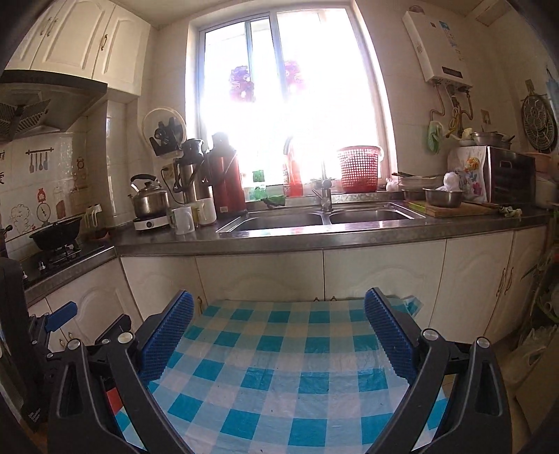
I need the actual distance from the point at (258, 105) to the point at (209, 396), not the on-screen one. Measure in cm.
Answer: It comes to 135.0 cm.
What's the camera depth reading for the point at (258, 105) in cm?
Answer: The depth is 113.0 cm.
Of the point at (350, 410) and the point at (209, 396), which is a longer way from the camera?
Answer: The point at (209, 396) is deeper.
